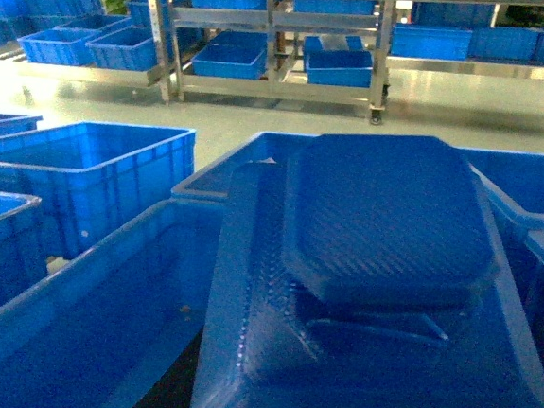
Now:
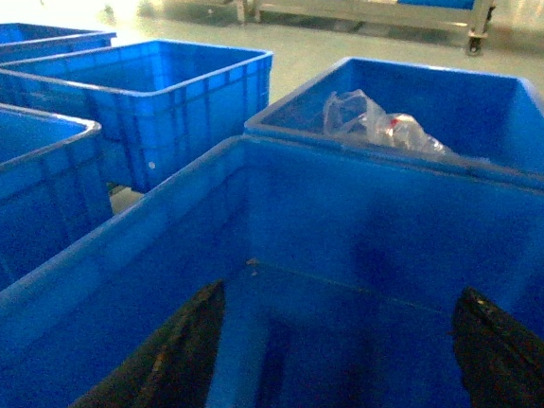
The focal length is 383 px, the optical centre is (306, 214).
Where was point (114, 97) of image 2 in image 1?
[48, 174]
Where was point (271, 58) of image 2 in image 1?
[194, 134]
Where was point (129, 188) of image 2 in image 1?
[61, 258]
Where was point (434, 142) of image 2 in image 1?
hidden
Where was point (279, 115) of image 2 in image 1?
[202, 182]
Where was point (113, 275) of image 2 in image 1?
[65, 313]
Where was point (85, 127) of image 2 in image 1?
[26, 200]
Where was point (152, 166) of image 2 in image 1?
[85, 234]
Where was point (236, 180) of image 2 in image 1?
[166, 236]
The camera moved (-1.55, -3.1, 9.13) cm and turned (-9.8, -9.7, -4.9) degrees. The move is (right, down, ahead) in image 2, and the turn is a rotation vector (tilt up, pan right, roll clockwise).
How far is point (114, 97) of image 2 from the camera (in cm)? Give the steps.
In image 1: (48, 174)
Lens distortion: small
Without the rotation = (48, 174) rotated by (9.8, 9.7, 4.9) degrees = (133, 94)
Disparity in x = 133 - 114 = 19 px
Pixels from centre = 133 - 306 = -173 px
Depth = (focal length * move right - pixels from centre * move ahead) / disparity = (383 * (-1.55) - (-173) * 9.13) / 19 = (-593.65 - (-1579.49)) / 19 = 985.84 / 19 = 51.9 cm
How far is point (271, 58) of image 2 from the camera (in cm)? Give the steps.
In image 1: (194, 134)
Lens distortion: small
Without the rotation = (194, 134) rotated by (9.8, 9.7, 4.9) degrees = (268, 59)
Disparity in x = 268 - 271 = -3 px, too small to triangulate
Estimated depth ≈ 82.5 cm
